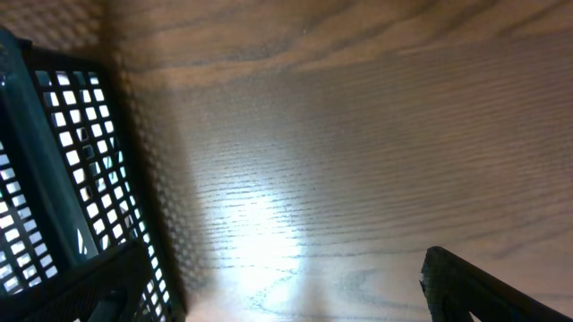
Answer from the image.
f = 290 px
### How much lateral travel brings the tool tip in line with the black basket near (74, 202)? Reply in plain English.
Estimate: 127 mm left.

### Along the line the hand is pointing, how far ahead of the fingertips does the black basket near (74, 202) lie? Reply in plain English.
About 75 mm.

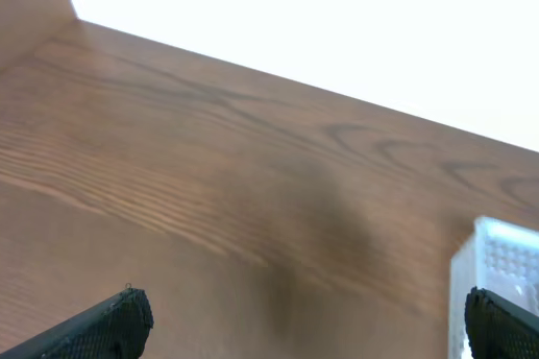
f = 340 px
### How much lateral travel brings the tool tip in line with the white basket near (536, 267)? Reply in plain English.
Estimate: 276 mm right.

### Along the line the hand is pointing, how far ahead of the fingertips does the white basket near (536, 267) lie? Reply in plain English.
About 247 mm.

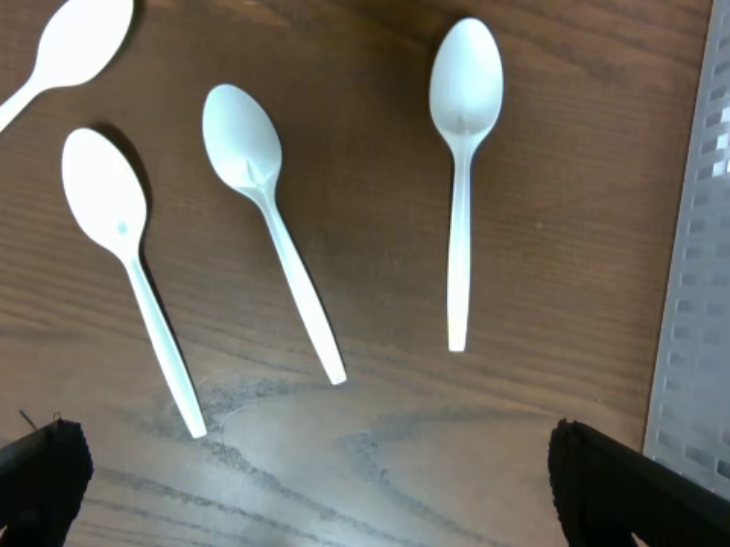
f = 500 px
### How much lateral travel brings the tool tip in line with the white handle near (161, 336)? Reply in plain English.
Estimate: 79 mm left.

### Along the line the hand is pointing, how far ahead of the fingertips does the white handle near (161, 336) lie? Reply in plain English.
About 149 mm.

